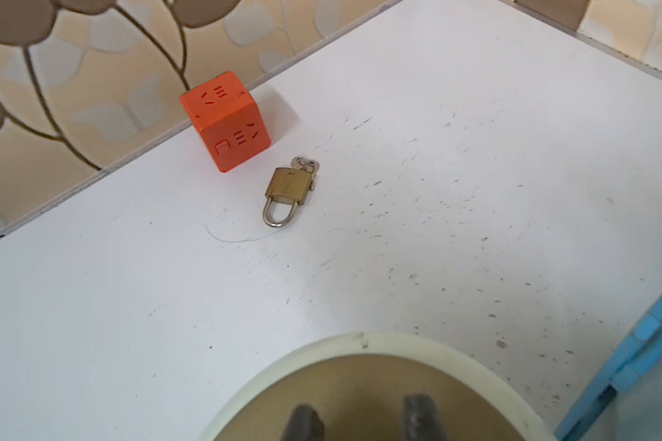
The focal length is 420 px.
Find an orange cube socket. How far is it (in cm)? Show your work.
Location: (227, 124)
Edge pixels: (206, 83), (249, 158)
Span in pixels = √((249 − 206)² + (158 − 83)²) = 86 px
Real span ≈ 8.3 cm
Depth = focal length × real span / span in pixels = 420 × 8.3 / 86 = 40.5 cm
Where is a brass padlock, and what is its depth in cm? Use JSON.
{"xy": [287, 190], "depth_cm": 39.9}
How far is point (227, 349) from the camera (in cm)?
32.4
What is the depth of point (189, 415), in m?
0.300
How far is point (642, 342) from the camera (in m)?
0.160
